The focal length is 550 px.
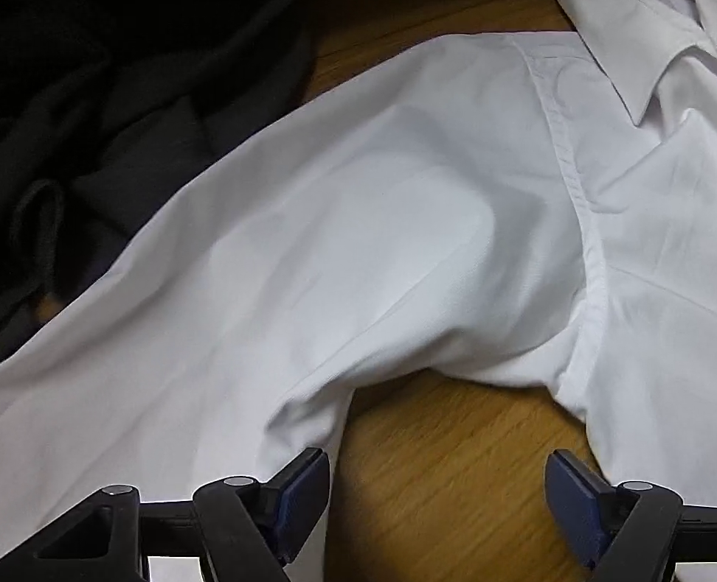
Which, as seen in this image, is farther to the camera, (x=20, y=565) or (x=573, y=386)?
(x=573, y=386)

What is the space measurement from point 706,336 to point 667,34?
0.167 m

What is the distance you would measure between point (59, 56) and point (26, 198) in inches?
2.25

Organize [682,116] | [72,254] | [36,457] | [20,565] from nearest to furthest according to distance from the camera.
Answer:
[20,565] < [36,457] < [72,254] < [682,116]

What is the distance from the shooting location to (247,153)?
0.678ft

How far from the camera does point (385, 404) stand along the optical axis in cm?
18.9

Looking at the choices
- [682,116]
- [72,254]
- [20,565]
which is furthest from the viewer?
[682,116]

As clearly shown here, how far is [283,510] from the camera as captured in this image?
0.103m

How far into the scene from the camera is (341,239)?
0.205 m

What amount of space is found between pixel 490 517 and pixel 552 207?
0.127 m

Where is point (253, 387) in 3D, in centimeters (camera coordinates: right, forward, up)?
(-3.5, 18.0, -3.1)

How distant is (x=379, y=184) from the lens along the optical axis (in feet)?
0.707

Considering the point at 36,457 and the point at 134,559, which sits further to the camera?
the point at 36,457

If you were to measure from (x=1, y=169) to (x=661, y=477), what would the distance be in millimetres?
267

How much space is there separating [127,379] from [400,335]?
3.61 inches

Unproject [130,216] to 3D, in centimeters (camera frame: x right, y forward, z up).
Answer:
(-8.9, 20.1, 2.9)

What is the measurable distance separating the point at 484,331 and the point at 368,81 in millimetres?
132

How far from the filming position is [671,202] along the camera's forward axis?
0.228 meters

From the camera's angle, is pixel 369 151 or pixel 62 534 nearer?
pixel 62 534

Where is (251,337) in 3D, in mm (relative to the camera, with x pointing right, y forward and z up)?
(-37, 188, -16)

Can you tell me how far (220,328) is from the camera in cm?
18.8

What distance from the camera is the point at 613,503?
9.4cm

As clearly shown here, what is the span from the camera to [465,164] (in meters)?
0.221
